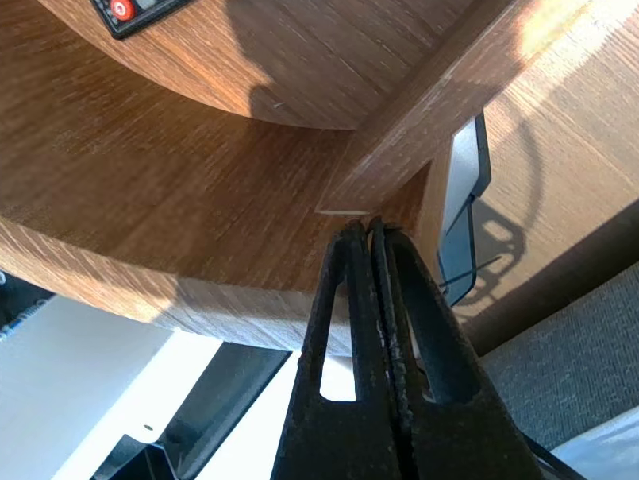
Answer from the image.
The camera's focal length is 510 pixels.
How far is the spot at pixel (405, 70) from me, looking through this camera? Approximately 18.7 centimeters.
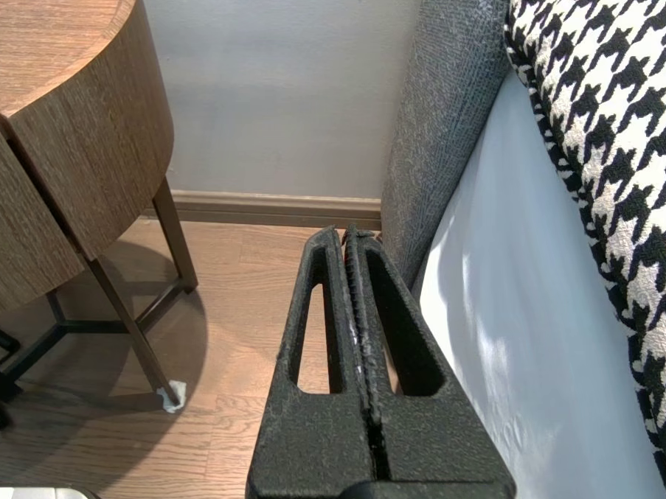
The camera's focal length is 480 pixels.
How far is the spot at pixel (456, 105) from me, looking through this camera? Approximately 38.3 centimeters.
